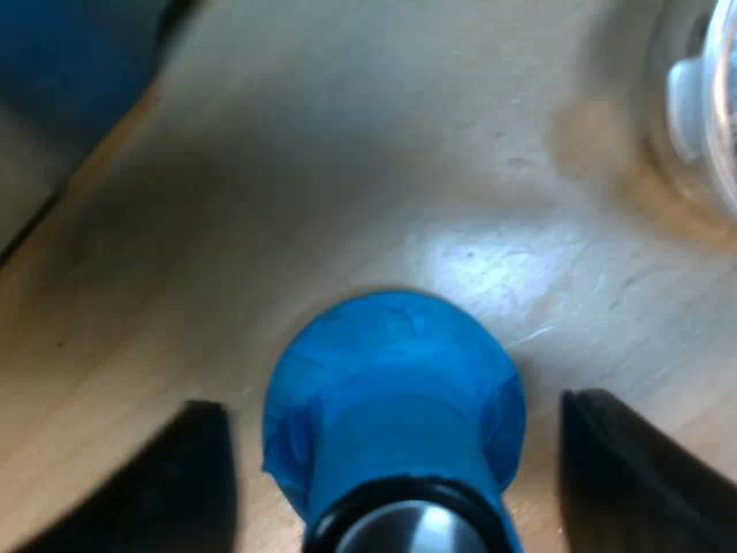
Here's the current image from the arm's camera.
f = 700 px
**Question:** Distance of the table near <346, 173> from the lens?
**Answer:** 0.139 m

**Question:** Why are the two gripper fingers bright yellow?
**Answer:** They aren't yellow; they're black.

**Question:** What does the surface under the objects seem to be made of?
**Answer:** It seems to be made of wood.

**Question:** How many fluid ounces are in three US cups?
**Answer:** There are 24 US fluid ounces in three US cups.

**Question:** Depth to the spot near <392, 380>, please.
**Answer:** 0.114 m

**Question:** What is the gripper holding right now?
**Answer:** Nothing, as far as can be seen.

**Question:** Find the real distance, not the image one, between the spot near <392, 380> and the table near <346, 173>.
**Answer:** 0.046 m

